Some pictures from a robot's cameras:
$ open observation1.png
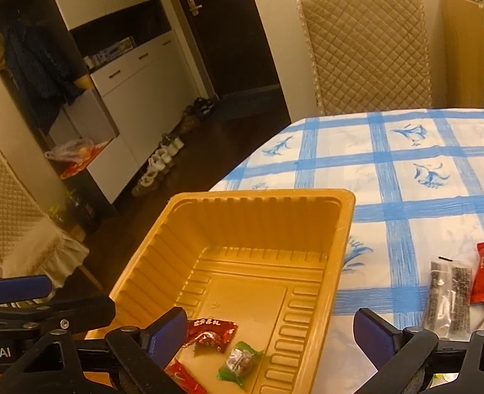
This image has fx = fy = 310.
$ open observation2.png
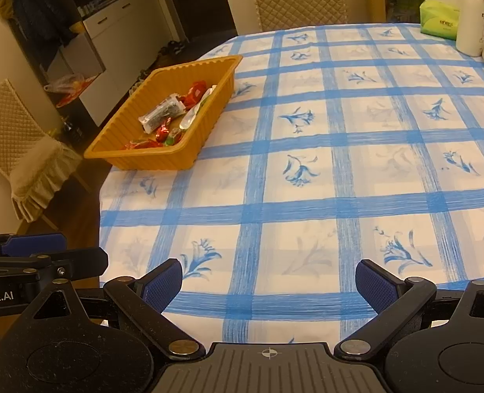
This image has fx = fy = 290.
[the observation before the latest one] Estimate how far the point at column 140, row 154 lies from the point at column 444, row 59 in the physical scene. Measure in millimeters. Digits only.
2047
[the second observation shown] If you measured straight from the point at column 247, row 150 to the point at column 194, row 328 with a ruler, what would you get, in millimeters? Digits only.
261
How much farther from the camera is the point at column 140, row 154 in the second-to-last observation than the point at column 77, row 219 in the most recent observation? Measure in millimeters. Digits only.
664
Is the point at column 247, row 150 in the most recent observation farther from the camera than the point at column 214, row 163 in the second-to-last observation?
no
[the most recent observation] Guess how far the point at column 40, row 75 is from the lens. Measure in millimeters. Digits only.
1778
